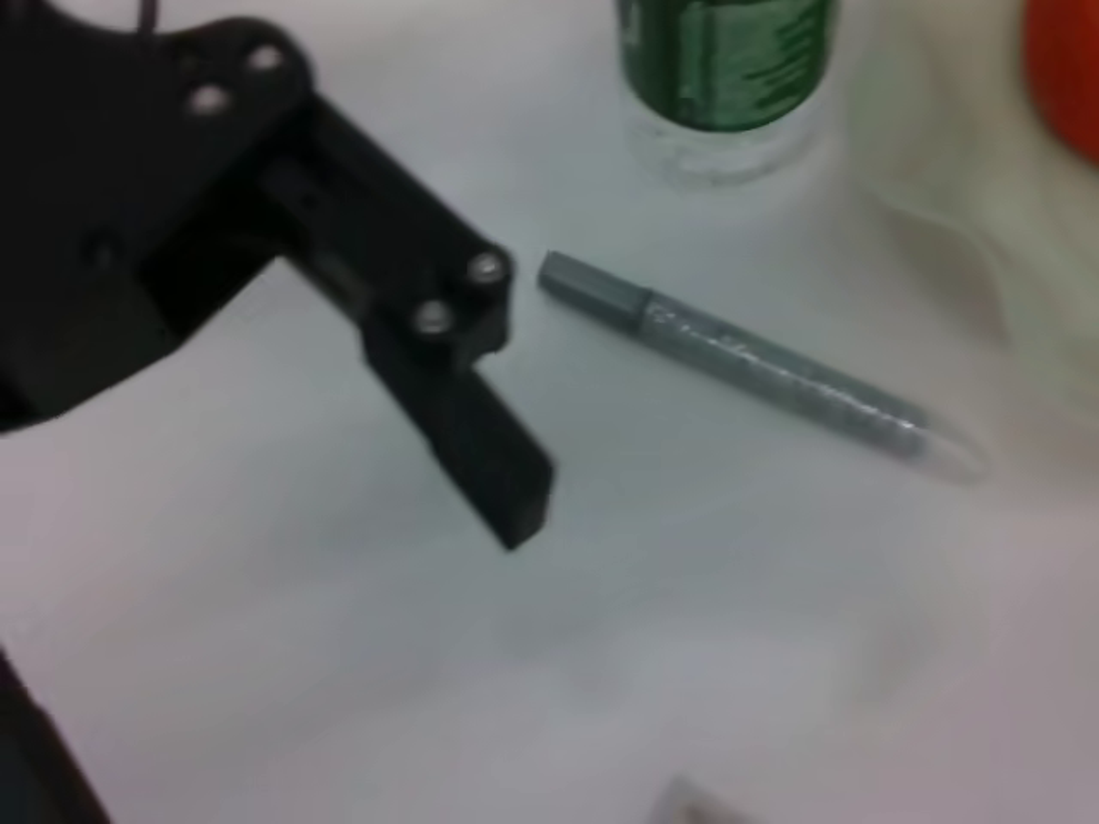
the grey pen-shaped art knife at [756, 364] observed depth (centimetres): 28
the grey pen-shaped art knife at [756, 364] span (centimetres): 13
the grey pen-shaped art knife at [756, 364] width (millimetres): 15
